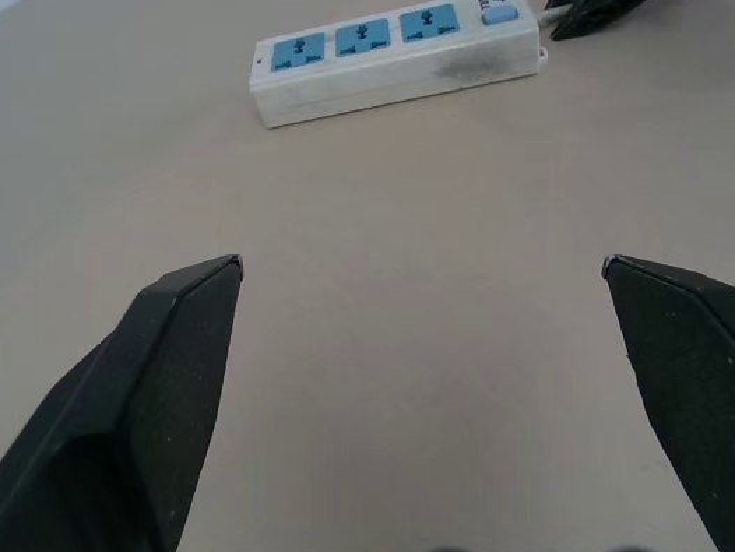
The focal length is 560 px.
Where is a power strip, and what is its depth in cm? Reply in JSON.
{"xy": [470, 39], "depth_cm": 31.2}
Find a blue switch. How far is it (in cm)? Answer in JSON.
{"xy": [500, 14], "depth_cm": 31.3}
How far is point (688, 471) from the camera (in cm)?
7.9
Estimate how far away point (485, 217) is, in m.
0.27
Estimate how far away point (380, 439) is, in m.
0.20
